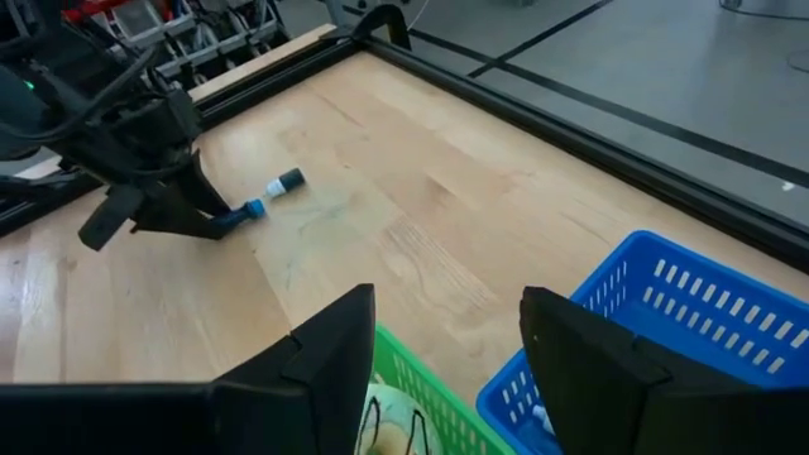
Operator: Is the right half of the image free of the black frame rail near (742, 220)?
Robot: no
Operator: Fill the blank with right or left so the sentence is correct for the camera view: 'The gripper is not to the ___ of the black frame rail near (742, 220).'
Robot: right
